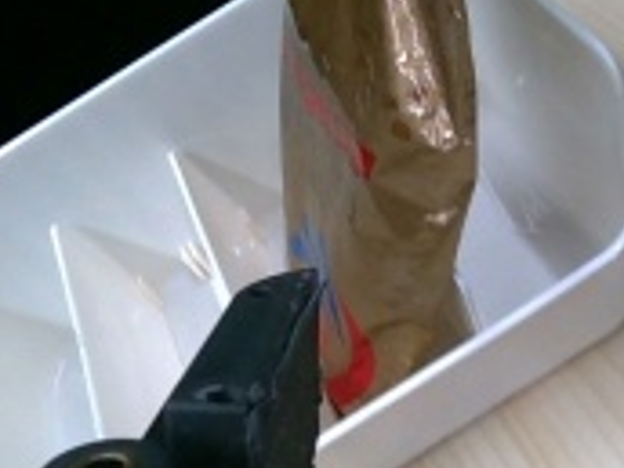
camera-nearest of the spot at (x=571, y=360) and the spot at (x=422, y=382):
The spot at (x=422, y=382).
est. distance the spot at (x=484, y=375) to the spot at (x=422, y=382):
0.024 meters.
Euclidean distance the spot at (x=495, y=375) to the spot at (x=321, y=237):
0.064 meters.
the spot at (x=495, y=375) range from camera:
0.223 meters.
